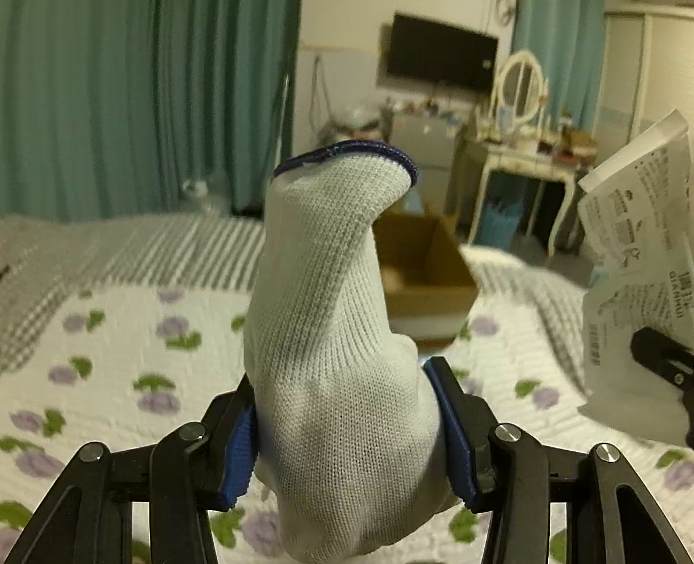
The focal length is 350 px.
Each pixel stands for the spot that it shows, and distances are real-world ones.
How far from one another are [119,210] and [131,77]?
0.733m

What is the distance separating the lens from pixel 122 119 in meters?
1.415

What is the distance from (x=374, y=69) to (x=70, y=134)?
169.5 cm

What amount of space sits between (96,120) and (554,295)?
177.1 cm

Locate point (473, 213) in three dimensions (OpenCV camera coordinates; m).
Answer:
(0.810, -0.436, 2.151)

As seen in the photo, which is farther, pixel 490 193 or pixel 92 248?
pixel 490 193

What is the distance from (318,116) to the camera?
6.575 ft

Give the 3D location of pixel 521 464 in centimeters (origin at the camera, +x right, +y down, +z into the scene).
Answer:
(3.9, 4.1, 6.5)

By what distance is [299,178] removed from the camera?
0.095 meters

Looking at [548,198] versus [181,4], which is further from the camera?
[548,198]

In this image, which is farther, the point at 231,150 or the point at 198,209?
the point at 231,150

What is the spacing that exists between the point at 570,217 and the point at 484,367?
2214 mm

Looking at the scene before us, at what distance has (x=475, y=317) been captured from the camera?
526 millimetres

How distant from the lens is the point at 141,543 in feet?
0.677

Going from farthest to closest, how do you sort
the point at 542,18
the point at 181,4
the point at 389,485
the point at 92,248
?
the point at 542,18 → the point at 181,4 → the point at 92,248 → the point at 389,485

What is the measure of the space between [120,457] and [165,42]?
2.337 meters

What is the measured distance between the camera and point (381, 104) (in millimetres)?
1976

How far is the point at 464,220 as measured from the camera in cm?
228.4

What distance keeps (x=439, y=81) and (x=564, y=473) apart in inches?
90.23

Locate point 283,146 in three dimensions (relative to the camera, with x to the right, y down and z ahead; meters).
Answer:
(-0.398, -0.847, 2.086)

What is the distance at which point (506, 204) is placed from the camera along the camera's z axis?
2161 mm

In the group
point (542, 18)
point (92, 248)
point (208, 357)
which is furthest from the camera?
point (542, 18)

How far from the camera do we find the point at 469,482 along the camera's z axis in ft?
0.228
